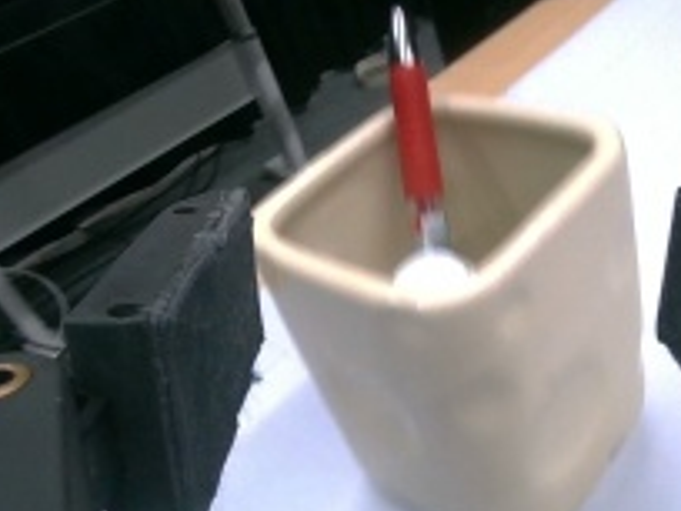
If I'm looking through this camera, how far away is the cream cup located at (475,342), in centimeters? 15.3 centimeters
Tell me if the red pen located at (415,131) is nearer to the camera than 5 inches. Nope
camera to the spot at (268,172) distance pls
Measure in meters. 2.059 meters
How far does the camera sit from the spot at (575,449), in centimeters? 19.3 centimeters
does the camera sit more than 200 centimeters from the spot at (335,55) Yep
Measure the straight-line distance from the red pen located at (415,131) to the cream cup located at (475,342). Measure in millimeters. 80 millimeters
